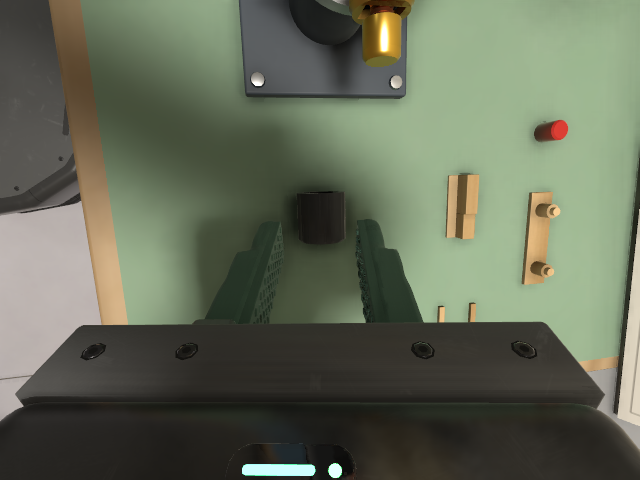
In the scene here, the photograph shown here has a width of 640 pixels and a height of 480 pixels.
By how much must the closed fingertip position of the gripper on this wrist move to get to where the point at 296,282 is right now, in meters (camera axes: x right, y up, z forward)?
(-0.014, -0.027, 0.038)

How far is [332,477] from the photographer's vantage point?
1.85 inches

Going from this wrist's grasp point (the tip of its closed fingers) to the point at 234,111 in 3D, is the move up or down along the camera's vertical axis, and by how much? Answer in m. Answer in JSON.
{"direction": "up", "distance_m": 0.069}

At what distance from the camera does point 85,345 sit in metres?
0.073

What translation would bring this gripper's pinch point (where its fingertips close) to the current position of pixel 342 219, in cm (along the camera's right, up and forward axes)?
(1.2, 1.0, 1.4)

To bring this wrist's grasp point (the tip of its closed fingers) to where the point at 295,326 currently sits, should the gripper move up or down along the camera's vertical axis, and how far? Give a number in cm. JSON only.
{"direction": "down", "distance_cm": 2.1}

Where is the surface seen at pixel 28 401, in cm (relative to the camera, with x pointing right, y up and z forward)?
(-5.7, -3.1, 6.4)

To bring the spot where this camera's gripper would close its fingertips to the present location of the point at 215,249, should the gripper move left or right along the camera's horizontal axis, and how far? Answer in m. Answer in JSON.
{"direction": "left", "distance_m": 0.060}

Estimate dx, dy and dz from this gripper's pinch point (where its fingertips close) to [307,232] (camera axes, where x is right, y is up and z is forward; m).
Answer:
(-0.006, 0.003, 0.011)

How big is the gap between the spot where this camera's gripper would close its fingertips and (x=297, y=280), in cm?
4.8

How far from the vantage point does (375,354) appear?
6.8 cm

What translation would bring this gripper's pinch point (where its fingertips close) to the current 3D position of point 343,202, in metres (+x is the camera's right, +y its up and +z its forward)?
(0.013, 0.019, 0.013)

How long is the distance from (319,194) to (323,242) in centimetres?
2.5

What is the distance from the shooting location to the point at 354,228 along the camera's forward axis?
0.203m

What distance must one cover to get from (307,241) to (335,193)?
30 millimetres

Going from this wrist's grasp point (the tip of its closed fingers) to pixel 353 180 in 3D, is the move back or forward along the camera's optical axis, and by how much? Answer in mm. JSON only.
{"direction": "forward", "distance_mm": 33}

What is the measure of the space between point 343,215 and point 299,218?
0.079 feet

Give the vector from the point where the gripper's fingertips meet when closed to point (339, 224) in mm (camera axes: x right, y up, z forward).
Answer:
(11, 7, 12)

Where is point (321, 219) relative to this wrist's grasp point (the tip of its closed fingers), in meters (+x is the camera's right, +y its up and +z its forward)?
(0.001, 0.010, 0.007)

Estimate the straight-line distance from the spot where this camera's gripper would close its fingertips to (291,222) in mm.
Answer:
37
